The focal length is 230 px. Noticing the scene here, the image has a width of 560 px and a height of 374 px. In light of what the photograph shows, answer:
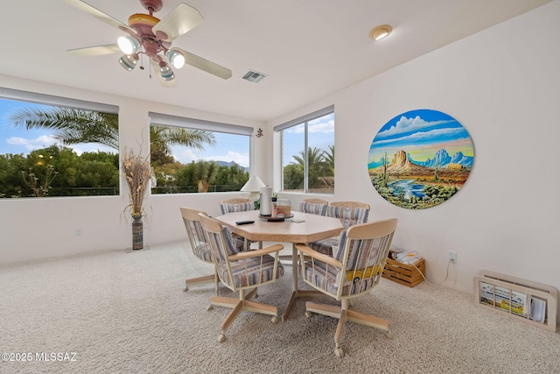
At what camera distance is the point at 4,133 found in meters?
3.21

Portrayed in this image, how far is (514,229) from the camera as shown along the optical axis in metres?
2.00

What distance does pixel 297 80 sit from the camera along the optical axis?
10.4 ft

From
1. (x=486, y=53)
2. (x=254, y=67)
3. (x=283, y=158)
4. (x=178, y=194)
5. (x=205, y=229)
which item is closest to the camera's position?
(x=205, y=229)

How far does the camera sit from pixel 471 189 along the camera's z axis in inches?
88.4

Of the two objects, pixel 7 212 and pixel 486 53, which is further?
pixel 7 212

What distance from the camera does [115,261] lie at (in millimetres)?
3225

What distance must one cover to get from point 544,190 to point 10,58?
18.0 feet

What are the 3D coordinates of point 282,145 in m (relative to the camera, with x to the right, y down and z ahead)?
(0.05, -0.95, 5.23)

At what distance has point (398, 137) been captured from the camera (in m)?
2.77

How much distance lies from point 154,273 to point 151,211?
1.61 meters

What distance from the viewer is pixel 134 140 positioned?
153 inches

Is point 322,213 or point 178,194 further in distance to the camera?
point 178,194

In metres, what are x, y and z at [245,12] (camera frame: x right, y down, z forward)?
(-0.29, -1.45, 1.90)

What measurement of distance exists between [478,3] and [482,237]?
2.01 m

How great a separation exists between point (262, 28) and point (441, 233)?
109 inches

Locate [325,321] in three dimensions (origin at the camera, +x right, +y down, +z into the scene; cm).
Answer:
(37, 109, 184)

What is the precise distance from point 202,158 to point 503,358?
15.8 ft

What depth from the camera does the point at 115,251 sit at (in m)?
3.67

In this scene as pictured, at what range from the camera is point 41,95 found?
127 inches

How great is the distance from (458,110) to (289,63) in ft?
6.19

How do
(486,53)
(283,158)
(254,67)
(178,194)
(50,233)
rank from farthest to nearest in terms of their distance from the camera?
1. (283,158)
2. (178,194)
3. (50,233)
4. (254,67)
5. (486,53)

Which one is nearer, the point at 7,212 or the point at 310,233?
the point at 310,233
